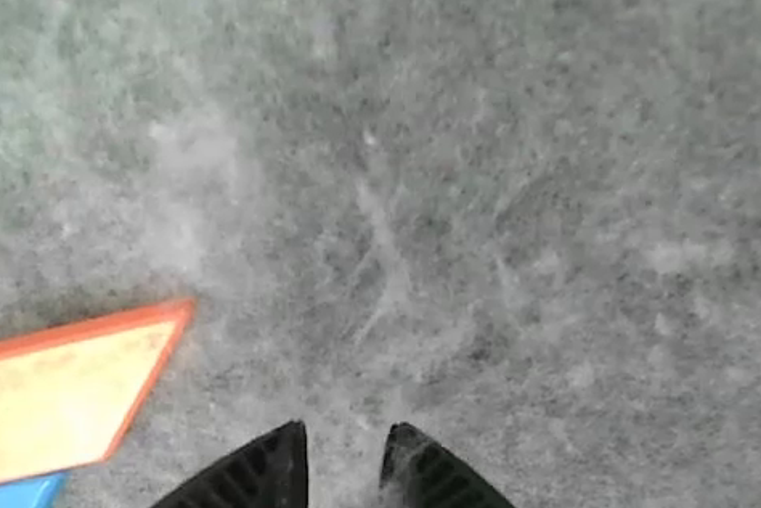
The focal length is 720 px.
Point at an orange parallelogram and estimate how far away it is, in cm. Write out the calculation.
Pixel: (44, 402)
Edge pixels: (15, 339), (47, 472)
Size in pixels = √((47 − 15)² + (472 − 339)²) = 137 px
Actual size ≈ 2.5 cm
Depth = focal length × actual size ÷ size in pixels = 720 × 2.5 ÷ 137 = 13.1 cm
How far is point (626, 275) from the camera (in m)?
0.13
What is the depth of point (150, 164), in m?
0.12
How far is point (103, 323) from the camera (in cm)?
12.7
